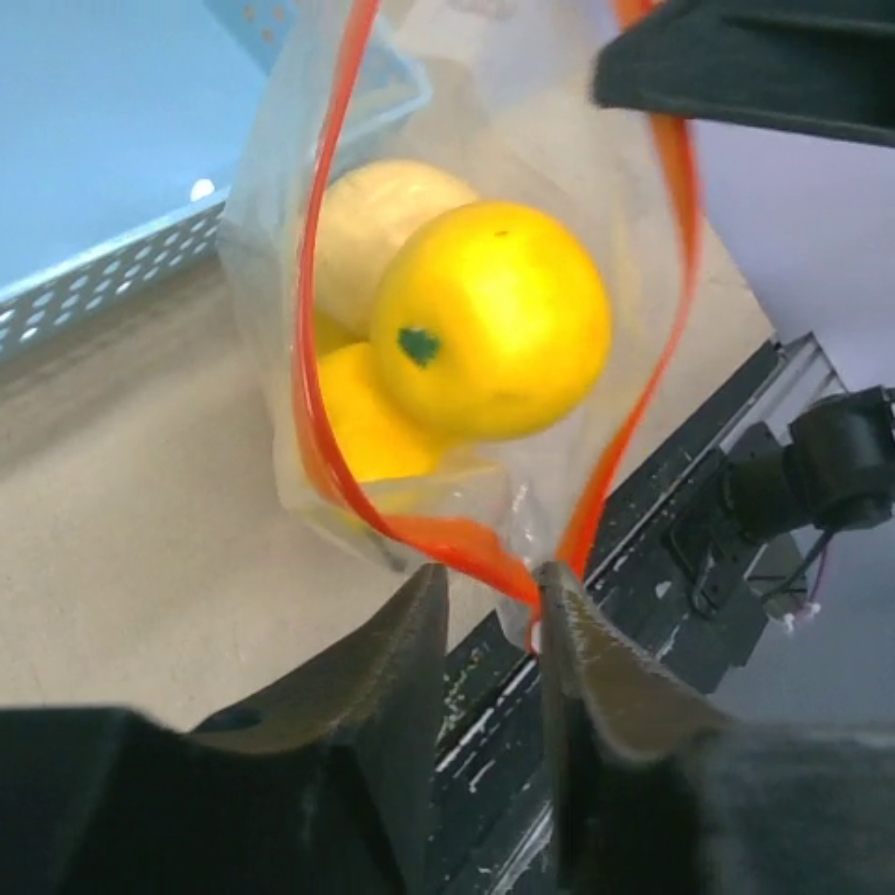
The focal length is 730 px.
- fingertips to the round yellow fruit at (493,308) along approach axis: 8.1 cm.
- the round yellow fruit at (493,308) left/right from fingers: Left 0.2 cm.
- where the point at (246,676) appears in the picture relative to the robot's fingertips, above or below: Below.
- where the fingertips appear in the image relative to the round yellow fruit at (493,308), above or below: Below.
